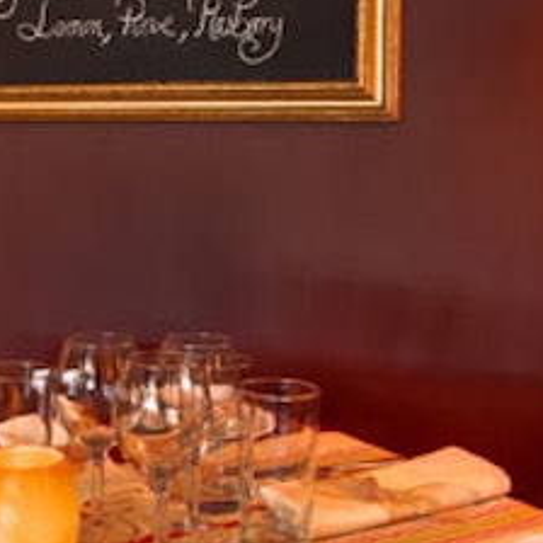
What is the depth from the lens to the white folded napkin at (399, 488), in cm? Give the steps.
Edges: (310, 524), (511, 479)
Physical span across the view ≈ 24.5 cm
Span in pixels = √((511 - 310)² + (524 - 479)²) = 206 px
Focal length ≈ 1050 px
Distance = focal length · physical span / span in pixels = 1050 · 24.5 / 206 = 124.9 cm
